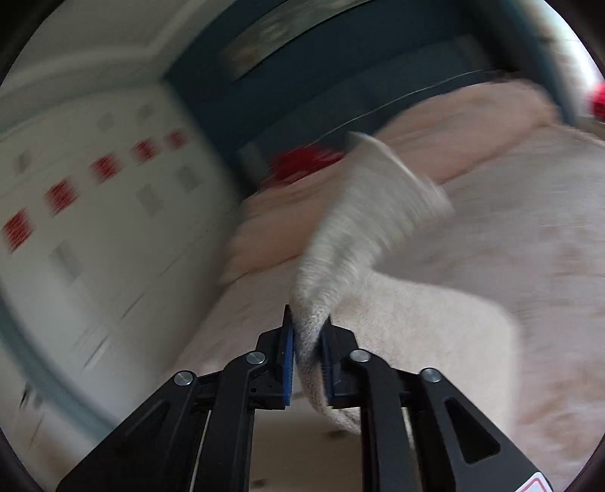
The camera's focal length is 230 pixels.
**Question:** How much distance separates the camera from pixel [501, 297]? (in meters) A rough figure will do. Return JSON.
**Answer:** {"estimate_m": 0.27}

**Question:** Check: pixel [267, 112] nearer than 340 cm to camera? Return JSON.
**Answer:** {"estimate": true}

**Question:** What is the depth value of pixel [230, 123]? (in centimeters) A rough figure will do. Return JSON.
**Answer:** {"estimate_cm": 166}

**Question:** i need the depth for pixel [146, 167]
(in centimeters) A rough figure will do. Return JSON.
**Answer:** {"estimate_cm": 137}

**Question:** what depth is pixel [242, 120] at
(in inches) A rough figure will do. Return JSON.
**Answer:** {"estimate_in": 64}

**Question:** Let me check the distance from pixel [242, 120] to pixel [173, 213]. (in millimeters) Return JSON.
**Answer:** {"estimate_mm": 911}

